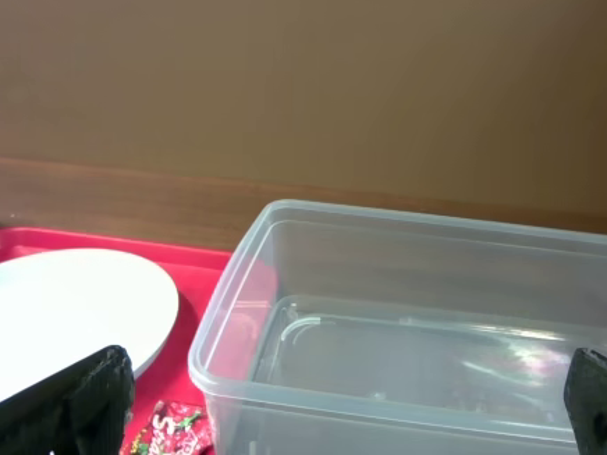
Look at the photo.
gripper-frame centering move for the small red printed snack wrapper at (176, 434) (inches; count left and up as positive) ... 4.0, -6.3
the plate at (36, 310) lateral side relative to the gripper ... left
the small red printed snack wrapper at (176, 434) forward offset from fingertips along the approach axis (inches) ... 4.3
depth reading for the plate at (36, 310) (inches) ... 13.9
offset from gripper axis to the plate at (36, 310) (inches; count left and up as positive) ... 9.7, -6.0
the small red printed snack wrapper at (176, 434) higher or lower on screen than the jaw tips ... lower
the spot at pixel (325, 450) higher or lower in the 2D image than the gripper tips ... lower
